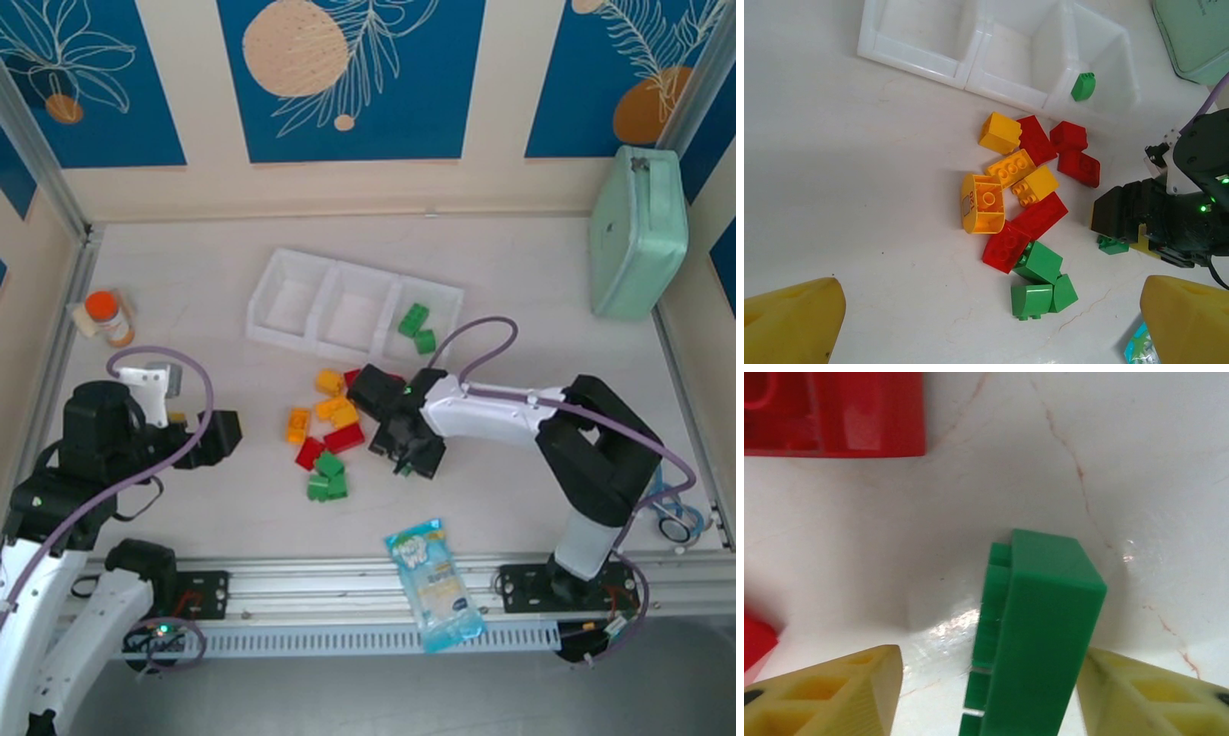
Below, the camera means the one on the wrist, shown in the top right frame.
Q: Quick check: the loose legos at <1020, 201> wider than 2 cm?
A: Yes.
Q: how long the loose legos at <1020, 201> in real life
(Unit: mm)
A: 50
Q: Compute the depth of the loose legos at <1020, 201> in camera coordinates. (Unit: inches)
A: 13.9
